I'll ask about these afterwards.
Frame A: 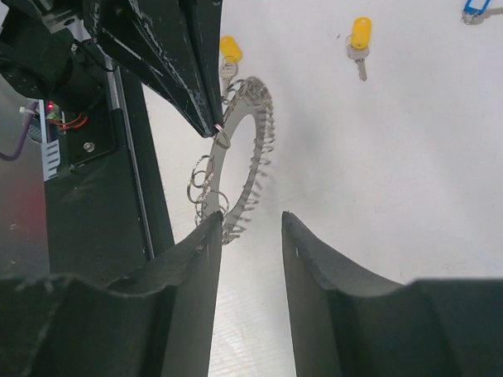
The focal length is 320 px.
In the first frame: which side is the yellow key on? Right
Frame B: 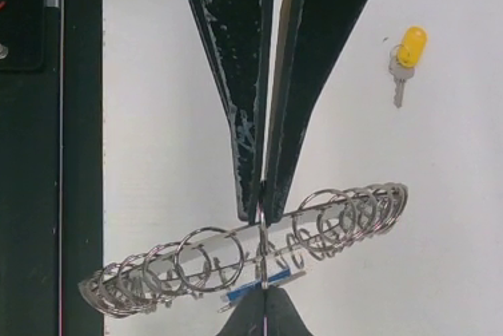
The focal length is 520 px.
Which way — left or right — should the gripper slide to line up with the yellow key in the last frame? Right
